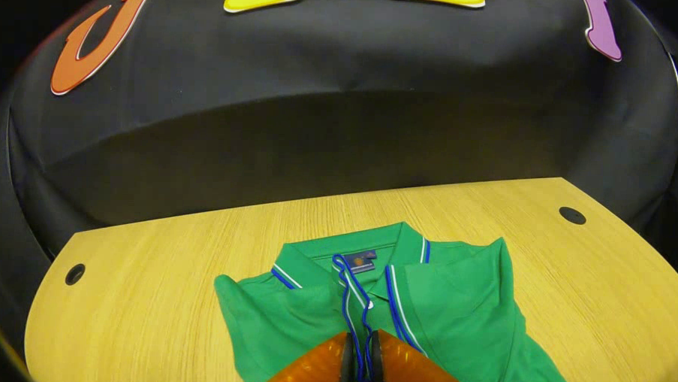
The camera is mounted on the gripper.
Check whether the spot at pixel <398, 79> lies at a greater depth than the spot at pixel <290, 318>.
Yes.
What's the z-distance of the spot at pixel <208, 117> from the camera?
0.234 metres.
What distance separates the spot at pixel <399, 45> from the camera?
0.217 metres.
What's the camera's distance to the spot at pixel <196, 119>?
0.232 metres.
How far is the spot at pixel <408, 54> from me, looking through this camera?
0.224 metres.
Work out how far the spot at pixel <191, 266> is from the camera's viewpoint.
0.219 metres.
Q: distance between the spot at pixel <290, 318> and the spot at pixel <399, 45>?
0.323 metres.
